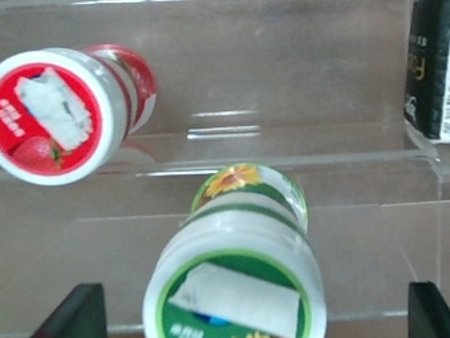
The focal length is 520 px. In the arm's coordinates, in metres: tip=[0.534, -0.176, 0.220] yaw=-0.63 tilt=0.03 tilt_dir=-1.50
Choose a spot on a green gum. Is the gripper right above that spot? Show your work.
Green gum: pixel (237, 291)
Spot straight below the gripper: (259, 288)
Offset right in the image ≈ -0.005 m
Offset up in the image ≈ 0.002 m
Image right, in the arm's axes = (cos(yaw), sin(yaw)) = (cos(-0.63), sin(-0.63)) = (0.808, -0.589)
Image up, in the arm's axes = (-sin(yaw), cos(yaw)) = (0.589, 0.808)
Move = offset right * image right + offset up * image up = -0.005 * (0.808, -0.589) + 0.002 * (0.589, 0.808) = (-0.003, 0.005) m
Goal = tip + move = (0.534, -0.176) + (-0.003, 0.005) = (0.531, -0.171) m
Distance to move = sqrt((-0.003)^2 + 0.005^2) = 0.006 m
Lined up (within 0.02 m)? 0.006 < 0.02, so yes
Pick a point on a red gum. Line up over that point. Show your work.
Red gum: pixel (58, 110)
Spot straight below the gripper: (259, 288)
Offset right in the image ≈ -0.079 m
Offset up in the image ≈ 0.047 m
Image right, in the arm's axes = (cos(yaw), sin(yaw)) = (cos(-0.63), sin(-0.63)) = (0.808, -0.589)
Image up, in the arm's axes = (-sin(yaw), cos(yaw)) = (0.589, 0.808)
Move = offset right * image right + offset up * image up = -0.079 * (0.808, -0.589) + 0.047 * (0.589, 0.808) = (-0.036, 0.085) m
Goal = tip + move = (0.534, -0.176) + (-0.036, 0.085) = (0.498, -0.091) m
Distance to move = sqrt((-0.036)^2 + 0.085^2) = 0.092 m
Lined up already (within 0.02 m)? 0.092 >= 0.02, so no
